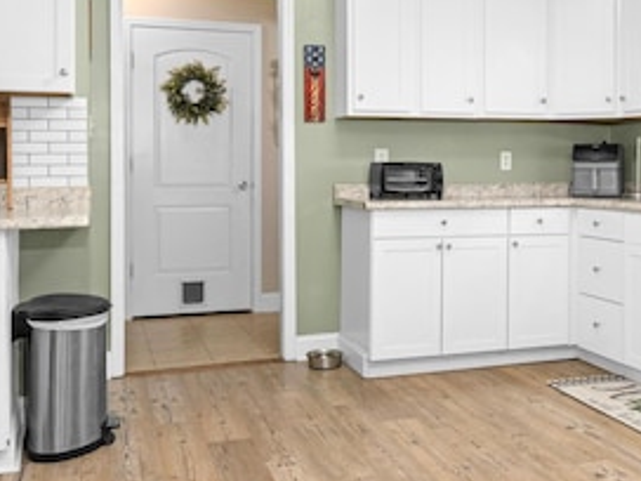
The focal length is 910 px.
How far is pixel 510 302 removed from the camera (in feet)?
16.0

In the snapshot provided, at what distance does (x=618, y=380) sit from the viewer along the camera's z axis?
4513 mm

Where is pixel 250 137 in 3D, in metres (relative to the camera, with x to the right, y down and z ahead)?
(-0.50, -0.77, 6.95)

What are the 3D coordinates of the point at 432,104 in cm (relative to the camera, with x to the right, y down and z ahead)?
(64, -77, 512)

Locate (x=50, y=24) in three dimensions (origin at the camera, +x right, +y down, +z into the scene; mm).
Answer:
(-1078, -884, 3884)

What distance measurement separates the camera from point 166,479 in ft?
11.3

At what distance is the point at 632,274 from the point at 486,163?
1458 mm

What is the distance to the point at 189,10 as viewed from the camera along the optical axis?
684 cm

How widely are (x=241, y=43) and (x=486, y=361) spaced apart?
10.6 ft

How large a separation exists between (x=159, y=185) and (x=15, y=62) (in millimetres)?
3004

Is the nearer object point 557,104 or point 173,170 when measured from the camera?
point 557,104

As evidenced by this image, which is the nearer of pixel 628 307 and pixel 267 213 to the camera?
pixel 628 307

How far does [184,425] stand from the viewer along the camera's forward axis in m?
4.10

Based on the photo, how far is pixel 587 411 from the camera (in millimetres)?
4022

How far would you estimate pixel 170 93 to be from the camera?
6.81 m

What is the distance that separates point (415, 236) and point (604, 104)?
57.3 inches

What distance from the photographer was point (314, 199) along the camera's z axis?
17.4ft

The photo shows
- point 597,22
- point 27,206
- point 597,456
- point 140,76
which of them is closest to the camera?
point 597,456

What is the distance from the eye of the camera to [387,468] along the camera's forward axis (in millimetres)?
3433

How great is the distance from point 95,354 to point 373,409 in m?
1.24

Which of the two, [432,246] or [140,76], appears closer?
[432,246]

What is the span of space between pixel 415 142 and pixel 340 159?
474mm

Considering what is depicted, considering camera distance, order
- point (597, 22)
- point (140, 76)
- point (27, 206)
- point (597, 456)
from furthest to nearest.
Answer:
point (140, 76) > point (597, 22) > point (27, 206) > point (597, 456)
